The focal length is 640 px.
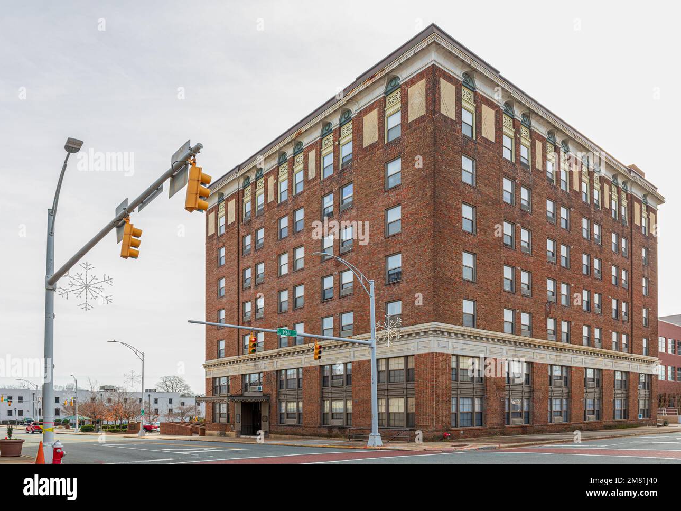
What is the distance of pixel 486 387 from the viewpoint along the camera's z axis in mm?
38442

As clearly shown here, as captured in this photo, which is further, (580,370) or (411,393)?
(580,370)

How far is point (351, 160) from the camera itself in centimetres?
4391

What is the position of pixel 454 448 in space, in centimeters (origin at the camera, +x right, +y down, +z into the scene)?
(525, 890, 2933)

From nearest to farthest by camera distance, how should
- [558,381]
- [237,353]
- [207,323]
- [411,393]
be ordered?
[207,323] < [411,393] < [558,381] < [237,353]

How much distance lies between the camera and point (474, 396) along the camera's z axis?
37597mm

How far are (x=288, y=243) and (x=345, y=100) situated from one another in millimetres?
12107

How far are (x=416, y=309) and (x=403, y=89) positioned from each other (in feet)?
45.6

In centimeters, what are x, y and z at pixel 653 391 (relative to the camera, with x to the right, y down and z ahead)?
(2826, 1227, 5758)

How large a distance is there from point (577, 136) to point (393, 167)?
19061 mm

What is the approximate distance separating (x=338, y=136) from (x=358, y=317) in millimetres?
13268

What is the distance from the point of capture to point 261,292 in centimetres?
5250

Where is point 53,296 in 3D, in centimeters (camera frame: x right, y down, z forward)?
(-915, 131, 2028)

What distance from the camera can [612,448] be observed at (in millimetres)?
28068

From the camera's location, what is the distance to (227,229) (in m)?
59.3

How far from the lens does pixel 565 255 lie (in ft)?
157

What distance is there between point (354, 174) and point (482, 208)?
9.00 m

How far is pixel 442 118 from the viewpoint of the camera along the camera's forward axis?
3791 centimetres

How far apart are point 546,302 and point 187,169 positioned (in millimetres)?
35146

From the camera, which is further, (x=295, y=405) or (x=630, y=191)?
(x=630, y=191)

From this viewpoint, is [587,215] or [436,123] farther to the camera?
[587,215]

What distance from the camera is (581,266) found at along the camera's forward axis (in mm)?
49540

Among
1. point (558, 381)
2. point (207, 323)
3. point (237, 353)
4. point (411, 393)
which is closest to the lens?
point (207, 323)
